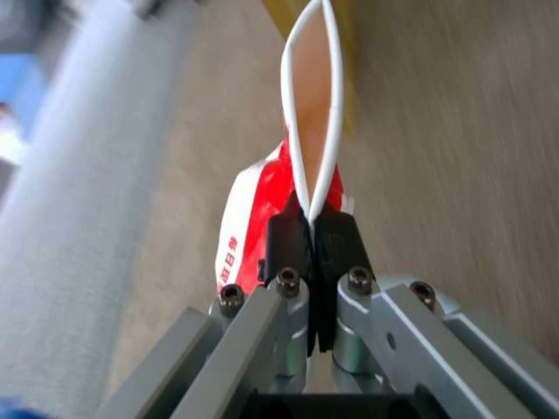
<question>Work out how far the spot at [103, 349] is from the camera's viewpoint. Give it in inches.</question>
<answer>approx. 24.1 in</answer>
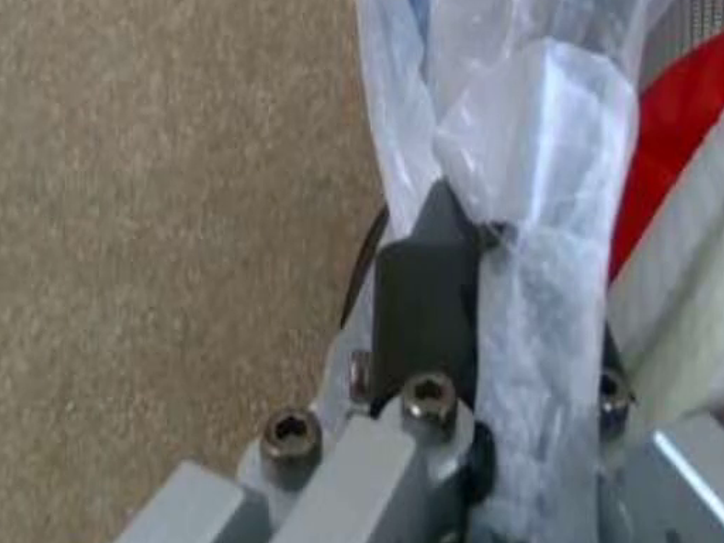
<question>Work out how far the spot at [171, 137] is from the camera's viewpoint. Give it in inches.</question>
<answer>approx. 16.1 in</answer>
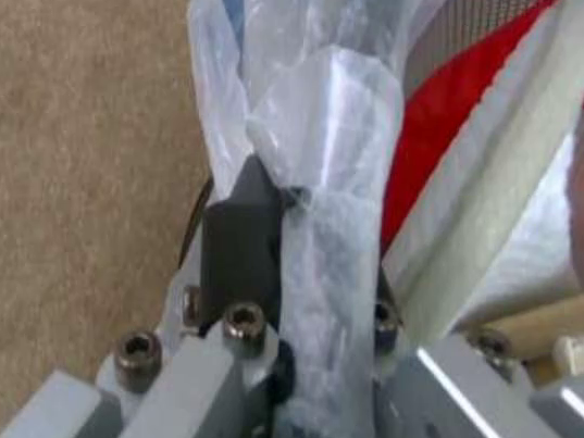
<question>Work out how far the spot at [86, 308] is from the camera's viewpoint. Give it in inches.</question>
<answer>approx. 15.1 in</answer>
